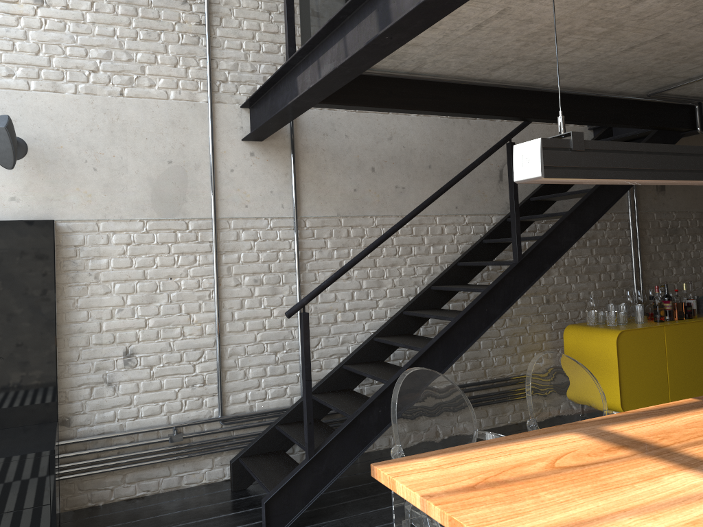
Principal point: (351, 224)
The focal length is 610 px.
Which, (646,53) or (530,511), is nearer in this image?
(530,511)

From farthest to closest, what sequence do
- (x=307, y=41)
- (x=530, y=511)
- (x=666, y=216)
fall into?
(x=666, y=216), (x=307, y=41), (x=530, y=511)

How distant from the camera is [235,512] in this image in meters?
3.46

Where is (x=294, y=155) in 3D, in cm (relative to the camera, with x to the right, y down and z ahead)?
(-40, -48, 429)

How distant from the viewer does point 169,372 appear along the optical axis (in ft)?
12.7

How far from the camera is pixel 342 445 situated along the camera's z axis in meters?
3.36

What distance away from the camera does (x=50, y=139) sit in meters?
3.68

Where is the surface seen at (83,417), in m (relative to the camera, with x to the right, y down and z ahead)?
(-1.61, 1.17, 3.66)

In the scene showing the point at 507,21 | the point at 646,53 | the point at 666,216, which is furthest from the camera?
the point at 666,216

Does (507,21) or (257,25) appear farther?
(257,25)

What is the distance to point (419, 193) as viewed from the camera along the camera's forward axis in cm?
474

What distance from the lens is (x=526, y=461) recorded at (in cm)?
197

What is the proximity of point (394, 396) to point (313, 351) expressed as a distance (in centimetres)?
191

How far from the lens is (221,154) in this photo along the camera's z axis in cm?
411

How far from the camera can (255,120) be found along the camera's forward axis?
4.08m

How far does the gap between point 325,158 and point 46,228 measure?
1884mm

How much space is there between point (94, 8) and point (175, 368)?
2340mm

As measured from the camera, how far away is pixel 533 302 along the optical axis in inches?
202

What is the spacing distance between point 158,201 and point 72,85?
0.87m

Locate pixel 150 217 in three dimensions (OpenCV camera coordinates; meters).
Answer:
(-1.29, -0.04, 3.89)

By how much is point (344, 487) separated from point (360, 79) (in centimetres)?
247

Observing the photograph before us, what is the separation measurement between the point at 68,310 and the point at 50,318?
0.14 m

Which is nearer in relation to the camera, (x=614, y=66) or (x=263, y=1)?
(x=614, y=66)
